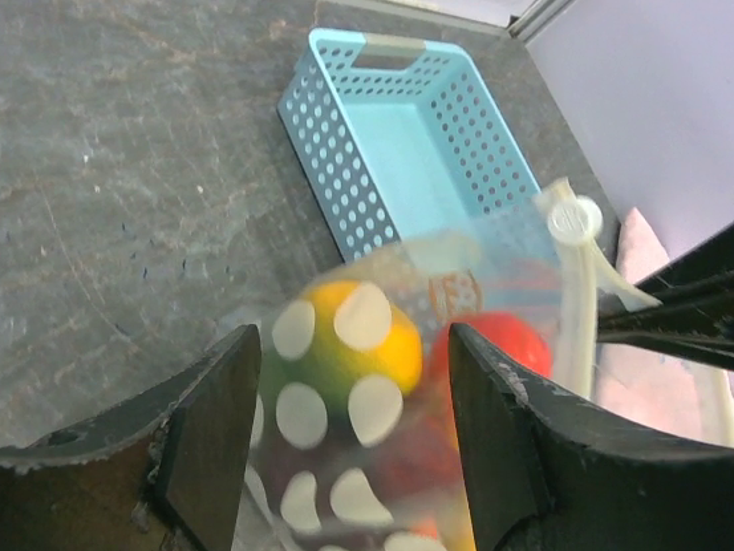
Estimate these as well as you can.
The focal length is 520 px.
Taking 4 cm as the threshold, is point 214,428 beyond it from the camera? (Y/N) Y
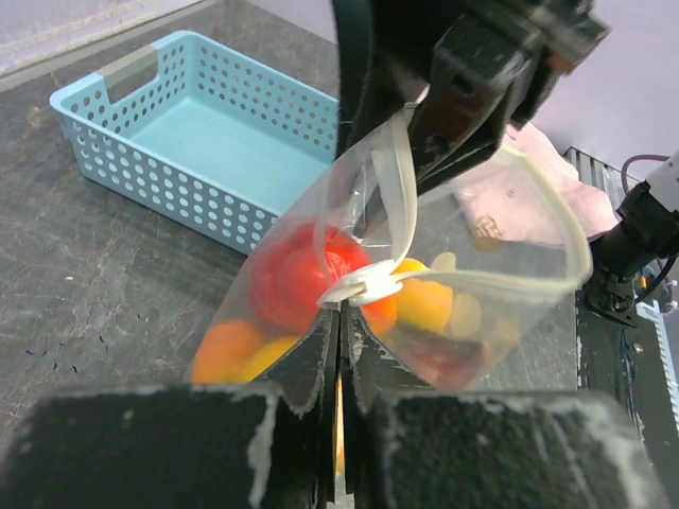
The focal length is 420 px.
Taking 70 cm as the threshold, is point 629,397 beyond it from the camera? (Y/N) N
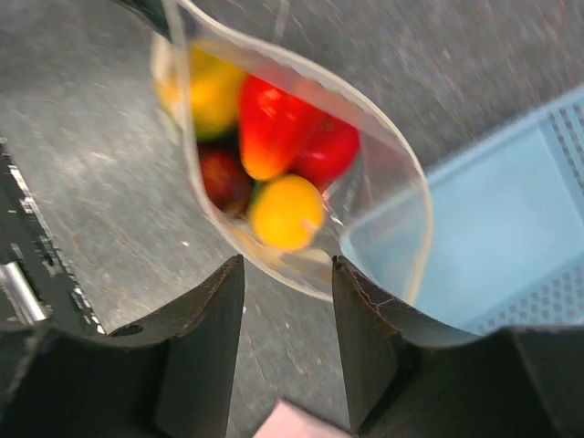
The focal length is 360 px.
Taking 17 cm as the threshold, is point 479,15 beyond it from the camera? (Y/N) Y
